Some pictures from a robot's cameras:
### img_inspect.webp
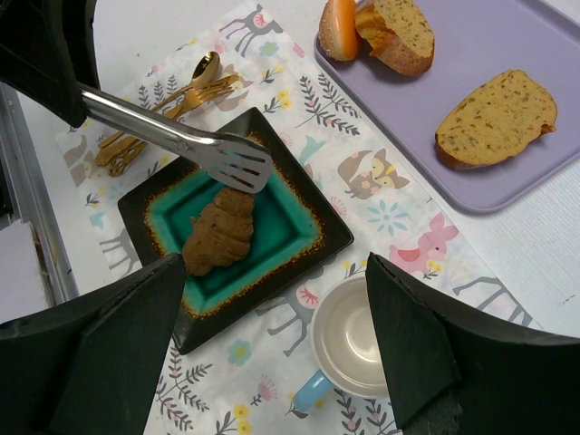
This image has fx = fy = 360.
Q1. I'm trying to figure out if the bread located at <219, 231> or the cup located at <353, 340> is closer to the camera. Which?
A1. the cup

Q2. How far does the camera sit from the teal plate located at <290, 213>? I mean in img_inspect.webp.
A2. roughly 38.0 cm

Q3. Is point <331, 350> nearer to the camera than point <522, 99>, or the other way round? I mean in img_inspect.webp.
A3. point <331, 350>

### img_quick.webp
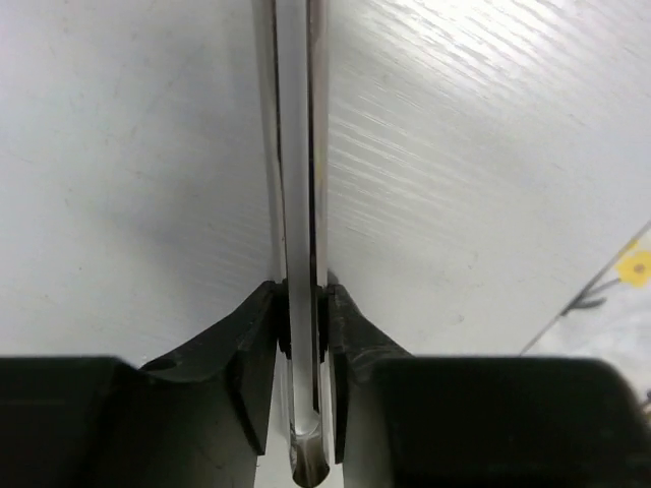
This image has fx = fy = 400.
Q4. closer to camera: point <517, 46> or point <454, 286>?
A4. point <517, 46>

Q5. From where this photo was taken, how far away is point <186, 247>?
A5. roughly 14.0 cm

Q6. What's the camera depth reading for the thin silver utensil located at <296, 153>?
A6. roughly 12.2 cm

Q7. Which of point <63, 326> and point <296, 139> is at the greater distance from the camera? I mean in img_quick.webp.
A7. point <63, 326>

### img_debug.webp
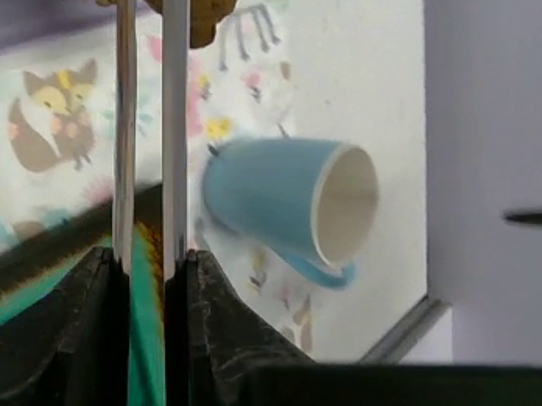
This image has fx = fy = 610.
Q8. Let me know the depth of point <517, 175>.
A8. roughly 76.1 cm

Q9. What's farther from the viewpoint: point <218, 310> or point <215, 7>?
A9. point <215, 7>

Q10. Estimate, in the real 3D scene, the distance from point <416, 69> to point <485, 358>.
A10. roughly 43.2 cm

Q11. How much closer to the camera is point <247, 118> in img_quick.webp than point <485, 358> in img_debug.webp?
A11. 77.4 cm

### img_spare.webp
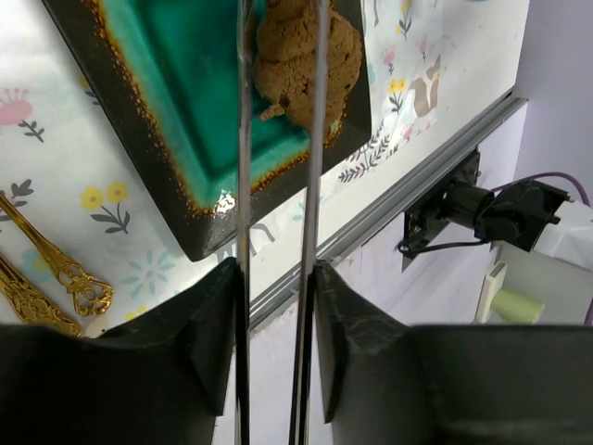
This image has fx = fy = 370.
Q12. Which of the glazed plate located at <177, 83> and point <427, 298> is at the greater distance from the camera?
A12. point <427, 298>

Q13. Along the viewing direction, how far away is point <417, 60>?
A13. roughly 39.5 cm

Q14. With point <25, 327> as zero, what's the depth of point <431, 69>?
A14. roughly 38.4 cm

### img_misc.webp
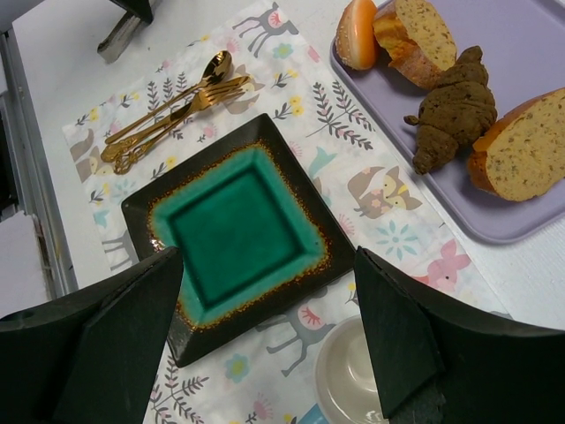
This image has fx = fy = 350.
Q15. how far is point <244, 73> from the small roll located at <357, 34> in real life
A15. roughly 15.6 cm

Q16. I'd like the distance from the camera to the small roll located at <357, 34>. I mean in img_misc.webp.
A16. roughly 36.6 cm

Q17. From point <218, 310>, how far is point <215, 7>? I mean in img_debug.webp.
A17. roughly 18.1 cm

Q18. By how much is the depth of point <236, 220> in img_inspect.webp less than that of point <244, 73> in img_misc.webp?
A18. 10.2 cm

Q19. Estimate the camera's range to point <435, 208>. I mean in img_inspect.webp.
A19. roughly 35.5 cm

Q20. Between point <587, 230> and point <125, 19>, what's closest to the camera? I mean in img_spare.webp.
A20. point <125, 19>

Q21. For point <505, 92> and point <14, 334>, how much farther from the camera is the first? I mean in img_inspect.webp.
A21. roughly 28.4 cm

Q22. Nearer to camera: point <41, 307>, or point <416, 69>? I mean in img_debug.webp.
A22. point <41, 307>

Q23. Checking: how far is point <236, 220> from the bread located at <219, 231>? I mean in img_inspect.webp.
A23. roughly 1.9 cm

